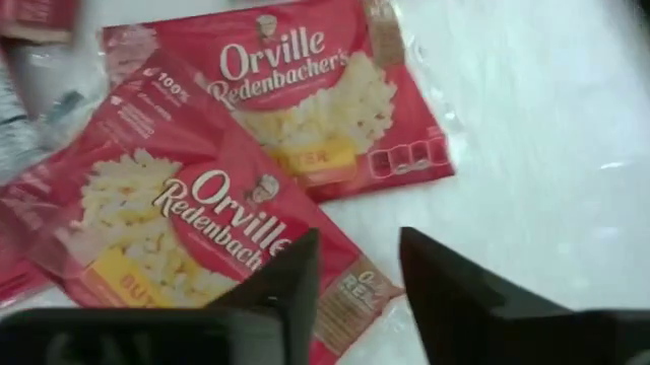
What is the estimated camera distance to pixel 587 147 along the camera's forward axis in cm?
17.9

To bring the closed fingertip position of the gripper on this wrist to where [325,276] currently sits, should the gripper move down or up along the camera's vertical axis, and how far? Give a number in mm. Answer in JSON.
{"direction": "down", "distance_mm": 20}

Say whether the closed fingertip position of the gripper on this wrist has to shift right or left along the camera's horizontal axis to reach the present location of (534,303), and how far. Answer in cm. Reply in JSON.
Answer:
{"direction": "right", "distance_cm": 2.7}

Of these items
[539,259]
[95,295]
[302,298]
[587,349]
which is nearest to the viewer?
[587,349]

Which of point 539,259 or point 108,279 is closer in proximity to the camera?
point 108,279

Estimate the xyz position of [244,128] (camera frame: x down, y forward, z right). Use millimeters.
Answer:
(-26, 150, -38)

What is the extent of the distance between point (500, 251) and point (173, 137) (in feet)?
0.545

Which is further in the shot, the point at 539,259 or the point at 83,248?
the point at 539,259

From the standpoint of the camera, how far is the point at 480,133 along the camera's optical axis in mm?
177

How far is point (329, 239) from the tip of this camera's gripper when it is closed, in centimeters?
3.4

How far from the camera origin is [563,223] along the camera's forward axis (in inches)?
6.70

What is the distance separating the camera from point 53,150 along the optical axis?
161 millimetres

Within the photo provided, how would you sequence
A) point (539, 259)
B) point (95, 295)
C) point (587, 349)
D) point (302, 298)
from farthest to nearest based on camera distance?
point (539, 259)
point (95, 295)
point (302, 298)
point (587, 349)

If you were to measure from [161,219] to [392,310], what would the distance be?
0.371 ft

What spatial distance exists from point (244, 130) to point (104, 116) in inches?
2.41

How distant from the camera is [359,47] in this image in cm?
16.0

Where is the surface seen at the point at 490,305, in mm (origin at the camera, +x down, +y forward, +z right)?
(22, 59, 29)

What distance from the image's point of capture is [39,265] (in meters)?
0.142

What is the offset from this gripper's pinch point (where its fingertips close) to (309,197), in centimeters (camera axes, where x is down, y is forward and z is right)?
(-1.3, 4.3, -1.8)

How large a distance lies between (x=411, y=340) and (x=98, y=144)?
0.551 feet

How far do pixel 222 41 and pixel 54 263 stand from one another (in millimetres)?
124

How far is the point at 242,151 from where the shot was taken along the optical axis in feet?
0.481

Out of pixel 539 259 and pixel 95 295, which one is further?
pixel 539 259

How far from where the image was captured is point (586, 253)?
168 millimetres

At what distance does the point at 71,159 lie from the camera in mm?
143

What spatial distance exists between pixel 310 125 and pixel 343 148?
1.9cm

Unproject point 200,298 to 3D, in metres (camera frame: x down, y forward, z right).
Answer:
(0.048, 0.138, -0.053)
